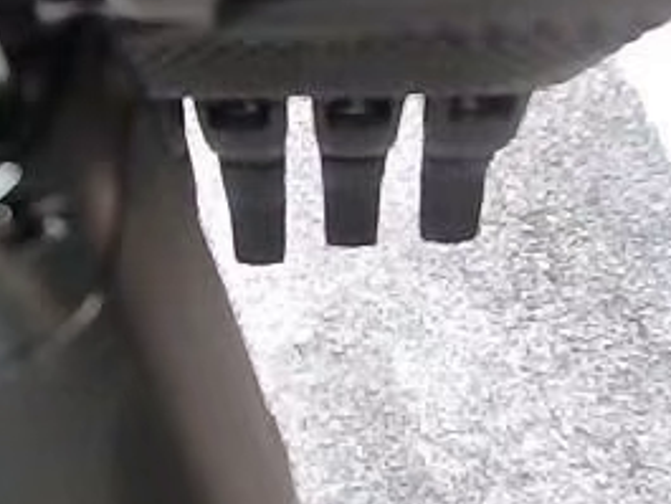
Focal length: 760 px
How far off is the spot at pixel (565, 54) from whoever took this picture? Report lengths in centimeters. 7.4cm
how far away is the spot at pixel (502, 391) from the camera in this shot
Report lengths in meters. 0.586m
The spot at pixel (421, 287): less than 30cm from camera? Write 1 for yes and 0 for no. 0
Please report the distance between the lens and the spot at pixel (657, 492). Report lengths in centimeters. 55.1cm
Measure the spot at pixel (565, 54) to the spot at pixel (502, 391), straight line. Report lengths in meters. 0.538m
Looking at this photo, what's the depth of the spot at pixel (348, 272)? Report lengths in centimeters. 63.0cm
